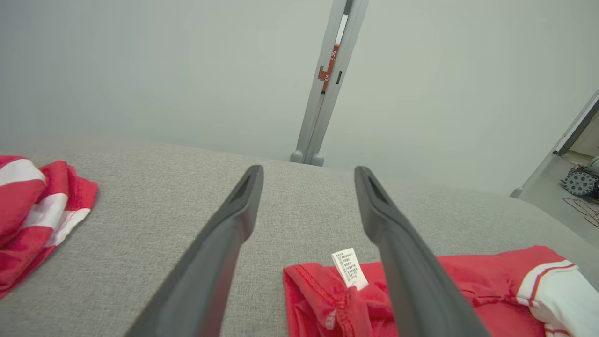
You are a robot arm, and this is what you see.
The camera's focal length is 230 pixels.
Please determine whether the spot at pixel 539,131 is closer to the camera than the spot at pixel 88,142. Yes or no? no
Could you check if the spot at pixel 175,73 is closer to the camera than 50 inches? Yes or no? yes
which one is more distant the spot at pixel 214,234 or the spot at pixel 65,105 spot at pixel 65,105
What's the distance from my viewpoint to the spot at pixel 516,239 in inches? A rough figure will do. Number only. 14
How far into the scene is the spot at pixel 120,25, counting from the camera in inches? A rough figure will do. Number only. 20
